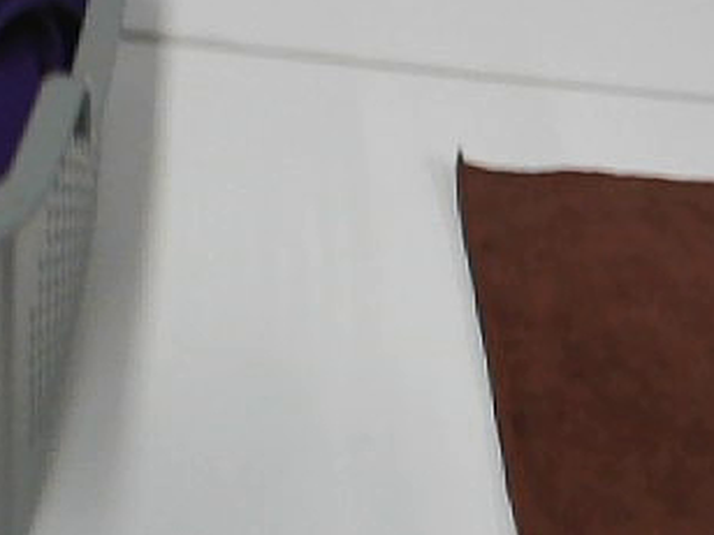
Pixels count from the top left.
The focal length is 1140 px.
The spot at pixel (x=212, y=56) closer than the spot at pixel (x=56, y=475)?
nope

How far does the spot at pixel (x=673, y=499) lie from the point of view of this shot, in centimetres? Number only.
45.8

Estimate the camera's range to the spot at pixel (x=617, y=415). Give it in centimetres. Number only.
48.3

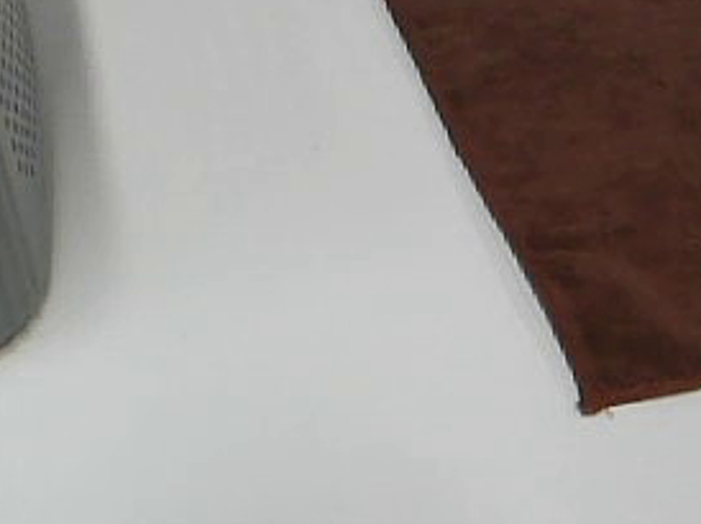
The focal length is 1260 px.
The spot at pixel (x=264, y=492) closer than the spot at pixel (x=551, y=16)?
yep

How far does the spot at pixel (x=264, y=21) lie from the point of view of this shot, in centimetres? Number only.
61.7

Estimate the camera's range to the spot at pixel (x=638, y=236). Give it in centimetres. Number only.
50.7

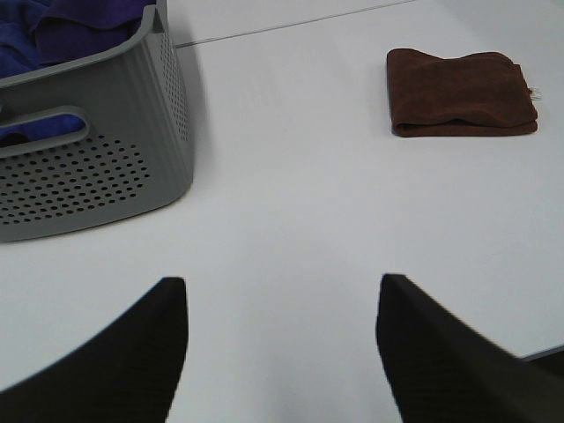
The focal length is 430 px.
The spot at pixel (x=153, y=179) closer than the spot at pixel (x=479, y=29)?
yep

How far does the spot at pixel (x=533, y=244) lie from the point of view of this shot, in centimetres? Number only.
41.5

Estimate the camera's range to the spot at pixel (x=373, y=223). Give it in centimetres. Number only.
44.4

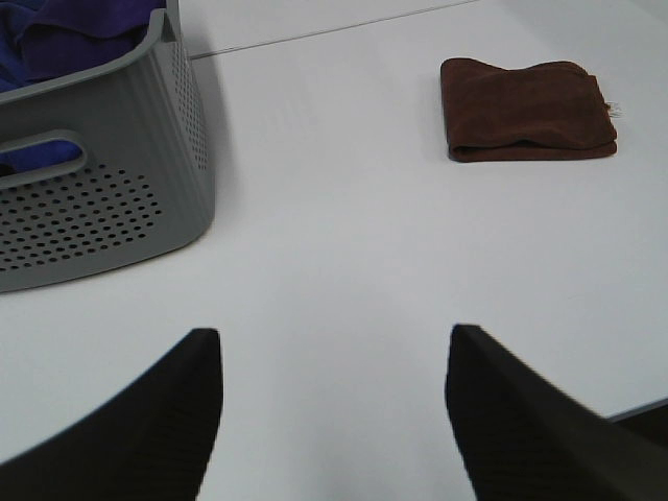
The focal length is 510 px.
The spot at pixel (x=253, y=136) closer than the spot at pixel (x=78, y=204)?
nope

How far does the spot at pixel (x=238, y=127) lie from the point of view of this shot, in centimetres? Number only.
59.1

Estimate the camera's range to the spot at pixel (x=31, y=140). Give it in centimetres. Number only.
33.5

